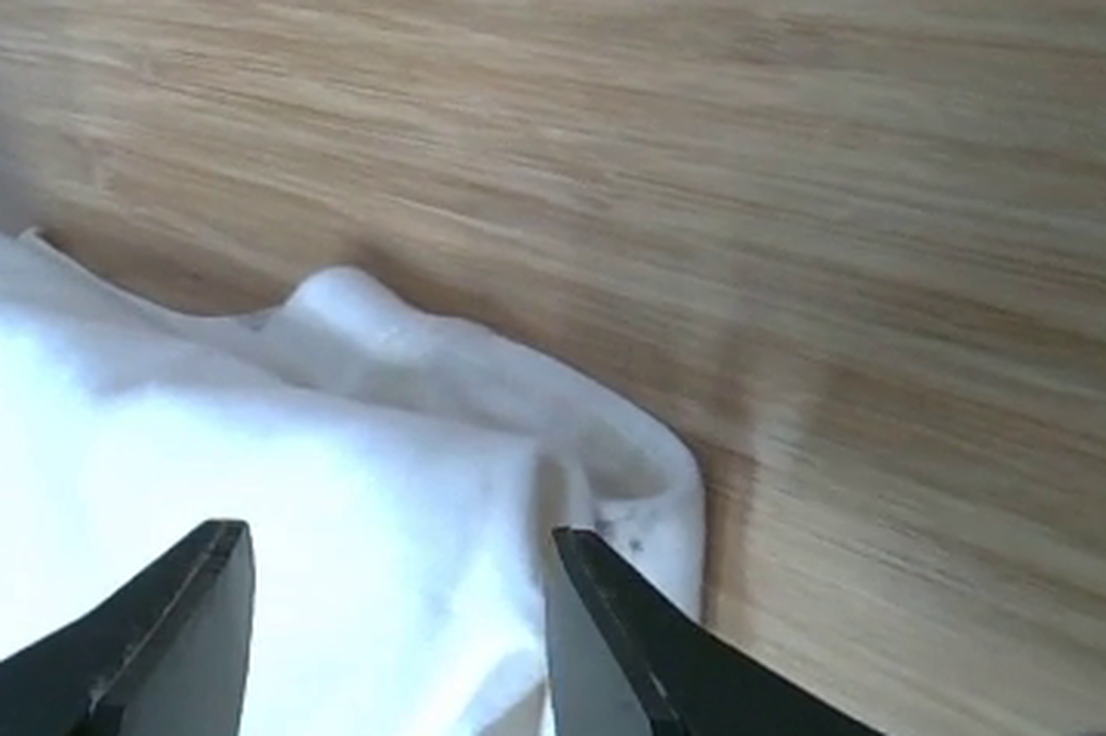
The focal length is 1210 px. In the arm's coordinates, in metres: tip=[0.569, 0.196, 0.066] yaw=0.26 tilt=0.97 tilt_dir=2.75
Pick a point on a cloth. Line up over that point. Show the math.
Cloth: at (398, 454)
Going straight down, the gripper lands at: (492, 506)
Gap right in the picture ≈ -0.017 m
Gap up in the picture ≈ 0.003 m
Picture right, in the arm's axes = (cos(yaw), sin(yaw)) = (cos(0.26), sin(0.26)) = (0.966, 0.257)
Picture up, in the arm's axes = (-sin(yaw), cos(yaw)) = (-0.257, 0.966)
Move = gap right × picture right + gap up × picture up = -0.017 × (0.966, 0.257) + 0.003 × (-0.257, 0.966) = (-0.017, -0.001) m
Goal = tip + move = (0.569, 0.196) + (-0.017, -0.001) = (0.552, 0.195) m
Length of the move = √((-0.017)² + (-0.001)²) = 0.017 m
Lined up before the move (within 0.02 m)? 0.017 < 0.02, so yes
